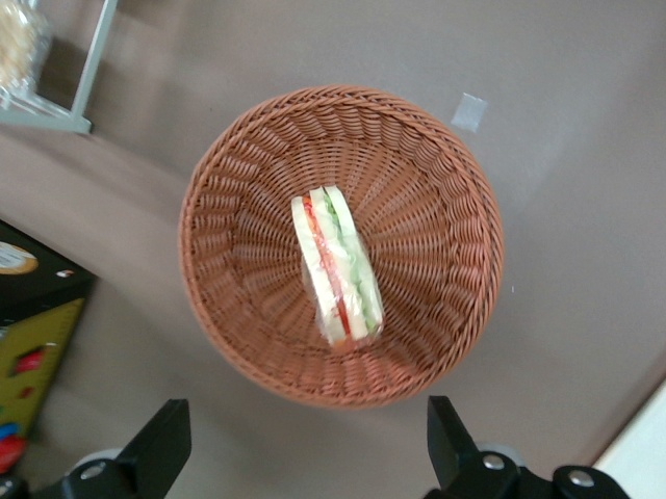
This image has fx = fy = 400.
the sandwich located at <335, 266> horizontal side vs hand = right
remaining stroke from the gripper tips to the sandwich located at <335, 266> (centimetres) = 16.5
